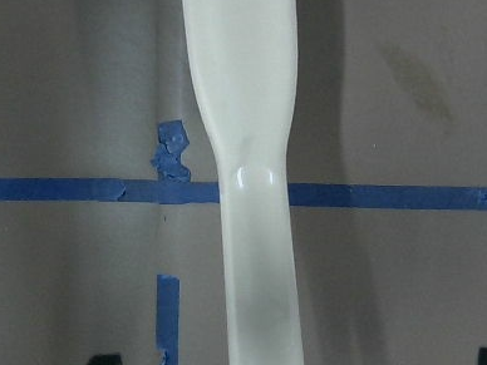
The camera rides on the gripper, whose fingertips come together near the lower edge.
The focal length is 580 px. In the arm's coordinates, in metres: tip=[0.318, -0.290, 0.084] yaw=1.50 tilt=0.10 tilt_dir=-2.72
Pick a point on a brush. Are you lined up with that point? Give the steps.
Brush: at (240, 42)
Going straight down, the gripper lands at: (292, 314)
Offset right in the picture ≈ -0.015 m
Offset up in the picture ≈ 0.095 m
Picture right, in the arm's axes = (cos(yaw), sin(yaw)) = (cos(1.50), sin(1.50)) = (0.071, 0.997)
Picture up, in the arm's axes = (-sin(yaw), cos(yaw)) = (-0.997, 0.071)
Move = offset right · picture right + offset up · picture up = -0.015 · (0.071, 0.997) + 0.095 · (-0.997, 0.071) = (-0.096, -0.008) m
Goal = tip + move = (0.318, -0.290) + (-0.096, -0.008) = (0.222, -0.298) m
Distance to move = √((-0.096)² + (-0.008)²) = 0.096 m
Lined up (within 0.02 m)? 0.096 ≥ 0.02, so no
